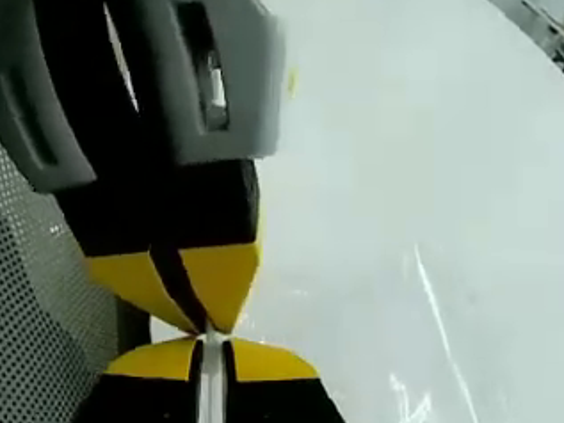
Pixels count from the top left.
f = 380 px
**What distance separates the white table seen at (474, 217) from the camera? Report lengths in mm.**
about 328 mm

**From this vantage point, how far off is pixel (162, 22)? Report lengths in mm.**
about 63 mm

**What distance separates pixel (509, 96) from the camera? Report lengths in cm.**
about 54.5 cm

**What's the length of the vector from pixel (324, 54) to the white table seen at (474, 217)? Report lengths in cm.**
about 24.6 cm

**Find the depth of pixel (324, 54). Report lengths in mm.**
about 410 mm

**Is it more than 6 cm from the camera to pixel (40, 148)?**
yes

